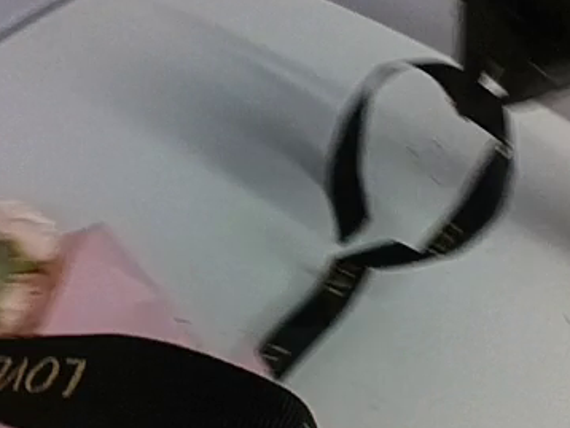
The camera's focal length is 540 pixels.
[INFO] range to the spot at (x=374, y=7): 0.561 metres
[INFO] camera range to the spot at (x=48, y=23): 0.511 metres
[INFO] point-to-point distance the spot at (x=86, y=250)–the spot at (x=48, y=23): 0.324 metres
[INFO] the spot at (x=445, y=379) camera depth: 0.315 metres
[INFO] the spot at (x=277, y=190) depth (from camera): 0.397 metres
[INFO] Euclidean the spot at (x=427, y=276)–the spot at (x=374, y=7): 0.336 metres
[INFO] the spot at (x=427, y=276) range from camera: 0.362 metres
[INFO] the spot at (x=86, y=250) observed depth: 0.313 metres
